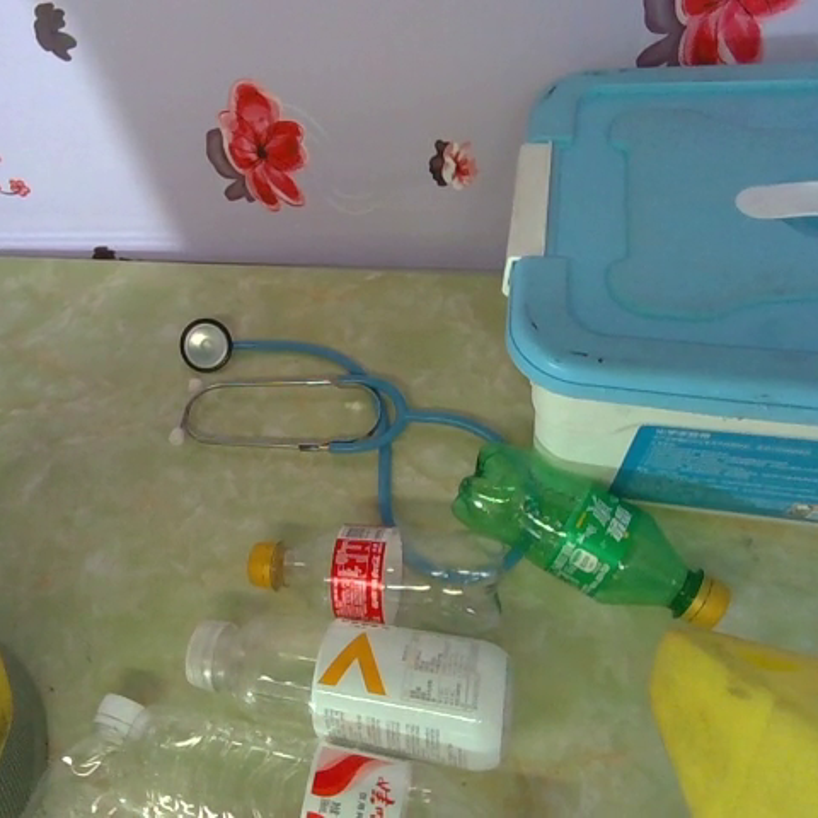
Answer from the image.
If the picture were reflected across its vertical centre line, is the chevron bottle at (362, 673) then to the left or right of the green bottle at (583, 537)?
right

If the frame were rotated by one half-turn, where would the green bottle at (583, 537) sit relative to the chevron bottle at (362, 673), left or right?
left

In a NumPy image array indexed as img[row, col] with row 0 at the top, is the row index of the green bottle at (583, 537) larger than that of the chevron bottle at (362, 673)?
no

